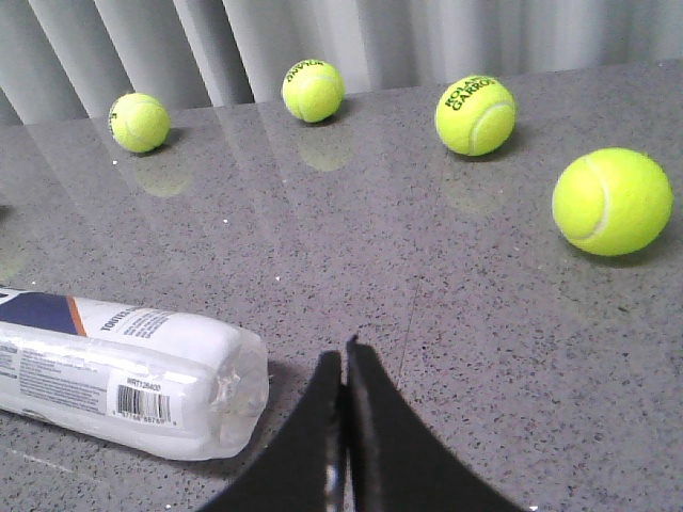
1. What's the depth to the point at (576, 418)?
A. 10.3 inches
B. 42.4 inches
C. 5.1 inches
D. 20.9 inches
A. 10.3 inches
2. What's the depth to the point at (105, 84)?
A. 29.9 inches
B. 63.3 inches
A. 29.9 inches
3. What's the depth to the point at (504, 475)?
A. 9.8 inches
B. 18.5 inches
A. 9.8 inches
